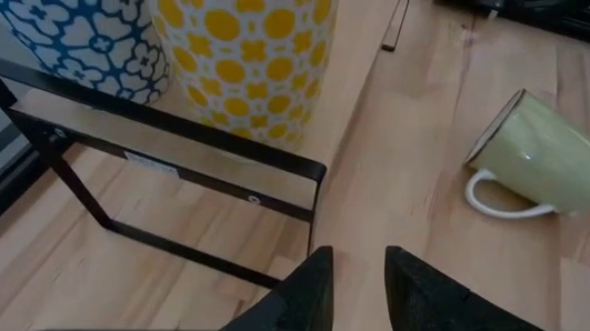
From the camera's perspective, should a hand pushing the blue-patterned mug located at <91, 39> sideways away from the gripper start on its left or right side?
right
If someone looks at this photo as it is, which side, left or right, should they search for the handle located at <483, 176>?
right
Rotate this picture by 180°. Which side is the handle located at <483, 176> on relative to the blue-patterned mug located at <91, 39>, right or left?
left
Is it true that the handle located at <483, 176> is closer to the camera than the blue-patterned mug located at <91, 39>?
no
